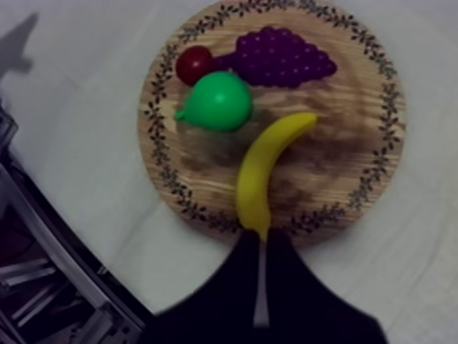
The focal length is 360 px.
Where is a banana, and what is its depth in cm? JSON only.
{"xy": [292, 125], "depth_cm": 35.9}
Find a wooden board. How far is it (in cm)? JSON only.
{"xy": [333, 172], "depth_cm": 38.0}
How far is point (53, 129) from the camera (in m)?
0.401
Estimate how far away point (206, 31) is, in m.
0.397
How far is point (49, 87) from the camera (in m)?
0.406
